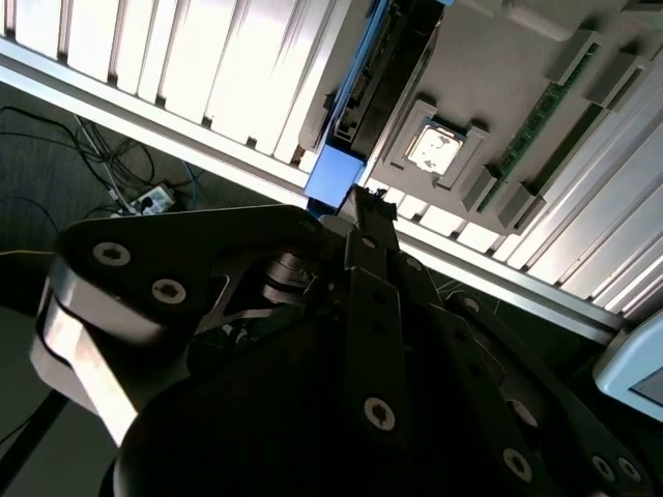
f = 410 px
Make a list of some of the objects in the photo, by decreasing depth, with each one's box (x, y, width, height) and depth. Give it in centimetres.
white power strip: [111, 184, 64, 33], 128.1 cm
light blue device: [594, 311, 69, 110], 40.0 cm
green RAM module: [478, 43, 122, 169], 28.7 cm
blue and black component: [305, 0, 145, 214], 15.7 cm

